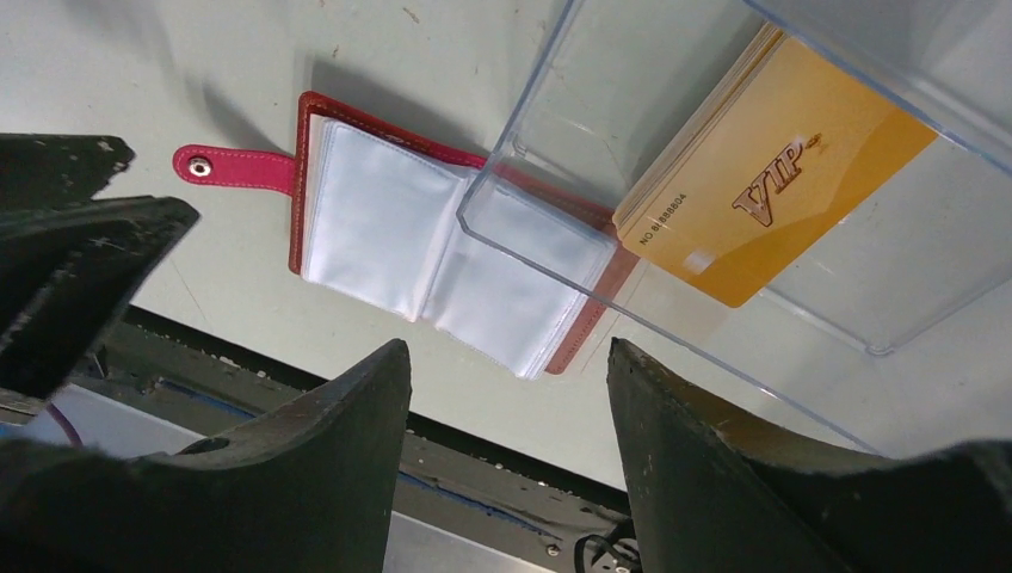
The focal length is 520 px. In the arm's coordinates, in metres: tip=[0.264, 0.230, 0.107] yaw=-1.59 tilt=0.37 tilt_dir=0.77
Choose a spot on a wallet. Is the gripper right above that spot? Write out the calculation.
Wallet: pixel (374, 182)
Where the gripper would land: (561, 217)
Offset right in the image ≈ -0.082 m
Offset up in the image ≈ 0.007 m
Image right, in the arm's axes = (cos(yaw), sin(yaw)) = (cos(-1.59), sin(-1.59)) = (-0.019, -1.000)
Image up, in the arm's axes = (-sin(yaw), cos(yaw)) = (1.000, -0.019)
Move = offset right · image right + offset up · image up = -0.082 · (-0.019, -1.000) + 0.007 · (1.000, -0.019) = (0.009, 0.082) m
Goal = tip + move = (0.264, 0.230) + (0.009, 0.082) = (0.273, 0.312) m
Distance to move = √(0.009² + 0.082²) = 0.082 m
Lined up (within 0.02 m)? 0.082 ≥ 0.02, so no
